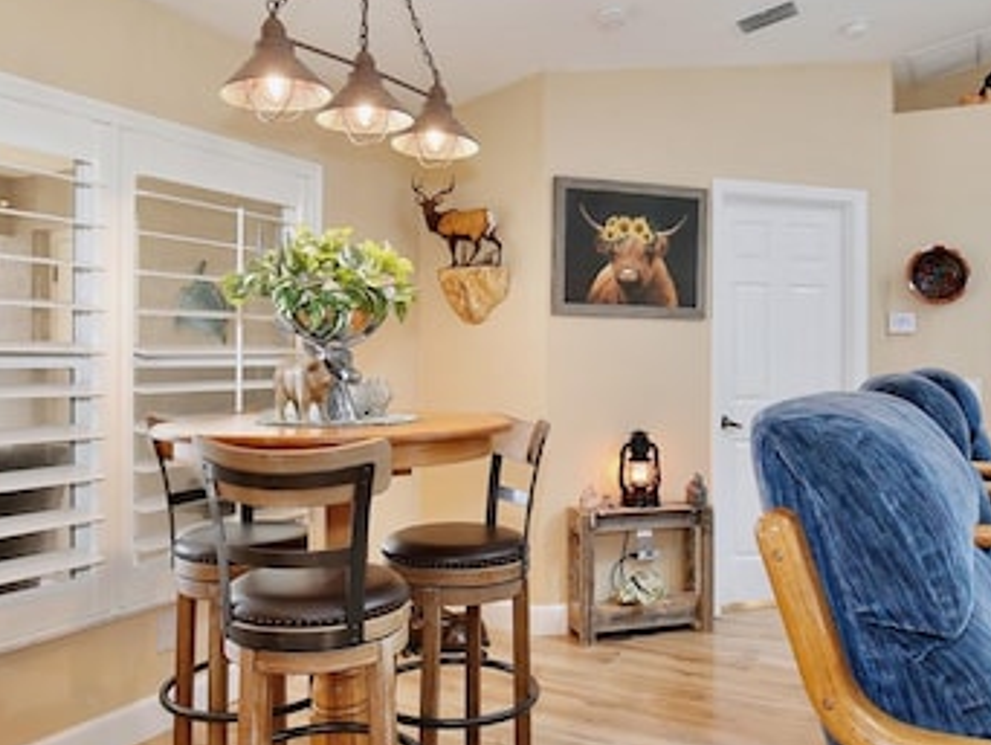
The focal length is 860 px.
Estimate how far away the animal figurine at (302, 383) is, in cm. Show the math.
Endpoints: (305, 352), (305, 422)
True span ≈ 18.2 cm
Apparent span = 422 - 352 = 70 px
Depth = focal length * true span / apparent span = 860 * 18.2 / 70 = 223.6 cm
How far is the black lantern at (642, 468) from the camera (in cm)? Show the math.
Endpoints: (640, 429), (640, 508)
True span ≈ 34.7 cm
Apparent span = 508 - 429 = 79 px
Depth = focal length * true span / apparent span = 860 * 34.7 / 79 = 377.7 cm
